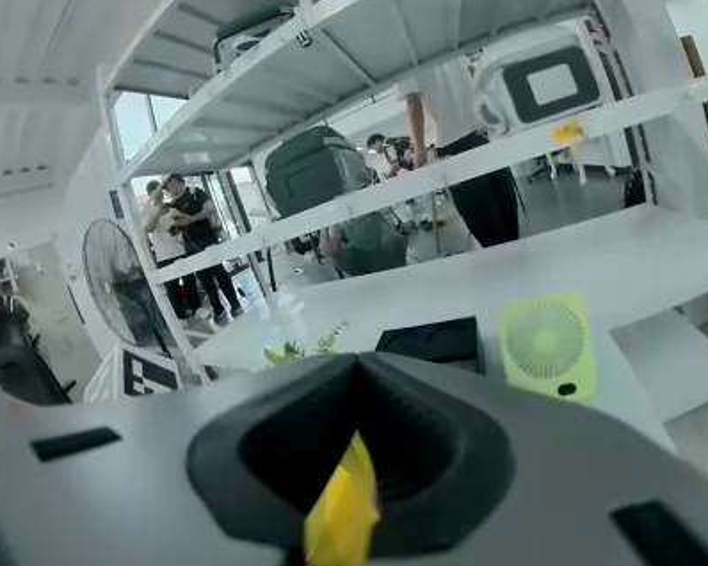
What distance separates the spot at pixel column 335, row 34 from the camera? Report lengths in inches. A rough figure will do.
~19 in
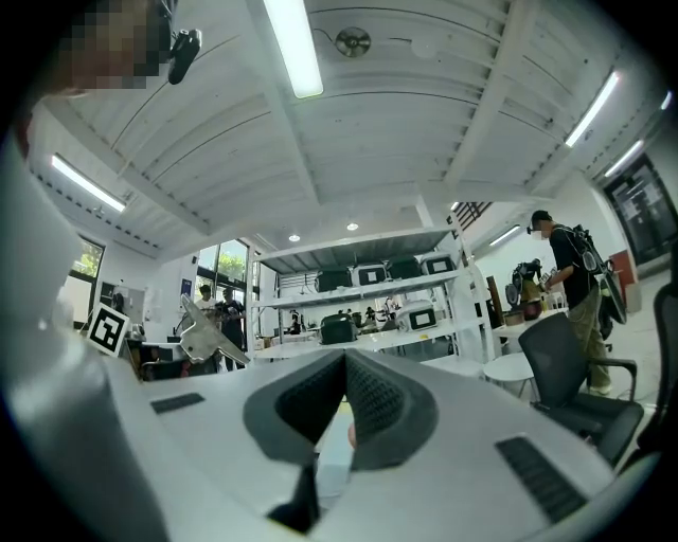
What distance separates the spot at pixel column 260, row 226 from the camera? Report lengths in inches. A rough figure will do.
~86 in
